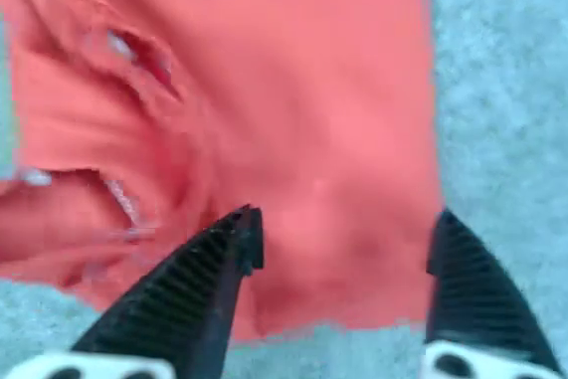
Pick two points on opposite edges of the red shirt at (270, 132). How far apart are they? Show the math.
True span: about 15.5 cm
Edge pixels: (22, 132), (433, 132)
Apparent span = 433 - 22 = 411 px
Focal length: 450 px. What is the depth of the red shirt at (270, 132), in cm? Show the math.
Depth = focal length * true span / apparent span = 450 * 15.5 / 411 = 17.0 cm
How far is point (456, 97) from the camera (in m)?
0.181
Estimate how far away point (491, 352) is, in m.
0.080
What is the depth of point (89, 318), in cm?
21.1
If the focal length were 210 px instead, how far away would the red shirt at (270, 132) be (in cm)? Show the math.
Depth = focal length * true span / apparent span = 210 * 15.5 / 411 = 7.9 cm
